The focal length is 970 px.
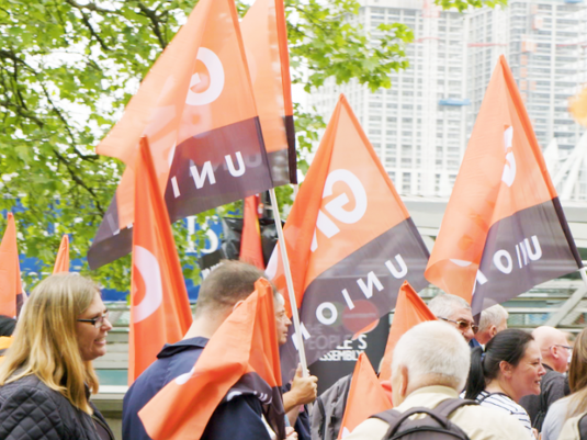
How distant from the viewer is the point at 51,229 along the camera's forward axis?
376 inches

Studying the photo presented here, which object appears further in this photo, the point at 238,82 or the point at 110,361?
the point at 110,361

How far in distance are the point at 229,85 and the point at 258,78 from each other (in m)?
0.49

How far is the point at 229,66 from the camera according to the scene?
15.3 ft

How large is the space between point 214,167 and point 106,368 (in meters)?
9.53

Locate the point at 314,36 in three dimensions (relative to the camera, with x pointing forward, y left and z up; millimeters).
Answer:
(9257, -199, 1743)

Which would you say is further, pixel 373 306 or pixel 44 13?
pixel 44 13

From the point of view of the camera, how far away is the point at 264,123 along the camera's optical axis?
4950mm

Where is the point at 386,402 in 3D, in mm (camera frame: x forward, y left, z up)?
(4322, -414, -808)

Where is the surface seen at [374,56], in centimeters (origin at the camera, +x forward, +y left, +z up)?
(939, -79, 158)

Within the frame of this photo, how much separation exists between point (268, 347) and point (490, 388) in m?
1.49

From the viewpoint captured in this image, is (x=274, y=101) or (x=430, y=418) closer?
(x=430, y=418)

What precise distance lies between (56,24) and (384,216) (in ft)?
15.4

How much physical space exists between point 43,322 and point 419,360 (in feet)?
4.42

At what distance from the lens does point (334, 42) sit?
365 inches

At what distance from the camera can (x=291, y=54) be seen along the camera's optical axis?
910 cm

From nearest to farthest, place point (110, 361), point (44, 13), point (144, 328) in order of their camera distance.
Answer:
point (144, 328) < point (44, 13) < point (110, 361)

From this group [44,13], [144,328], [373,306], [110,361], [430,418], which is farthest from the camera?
[110,361]

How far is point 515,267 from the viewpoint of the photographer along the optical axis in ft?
15.6

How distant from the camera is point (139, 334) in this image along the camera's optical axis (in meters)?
4.21

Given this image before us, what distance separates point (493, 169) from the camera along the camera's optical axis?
5.08m

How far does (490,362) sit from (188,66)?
2.03m

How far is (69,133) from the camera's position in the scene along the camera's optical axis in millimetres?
8881
